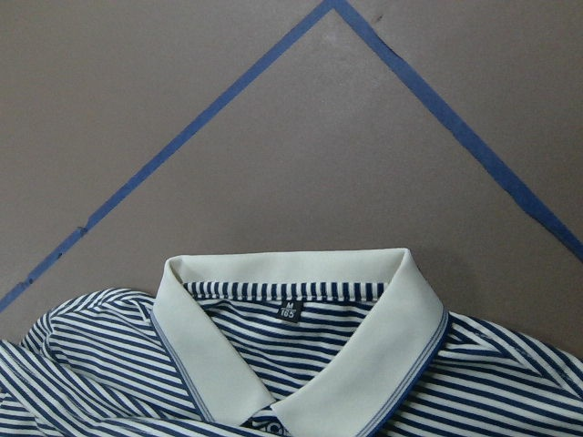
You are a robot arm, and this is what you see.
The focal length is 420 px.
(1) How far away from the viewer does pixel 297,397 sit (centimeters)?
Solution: It's about 24.5 cm away.
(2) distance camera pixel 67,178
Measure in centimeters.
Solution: 36.3 cm, roughly.
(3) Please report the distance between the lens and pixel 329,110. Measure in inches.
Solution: That's 11.2 in.
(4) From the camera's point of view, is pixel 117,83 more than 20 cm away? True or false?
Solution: true
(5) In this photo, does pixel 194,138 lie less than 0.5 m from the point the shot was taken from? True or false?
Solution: true
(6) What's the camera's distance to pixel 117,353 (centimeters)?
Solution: The depth is 30.7 cm.
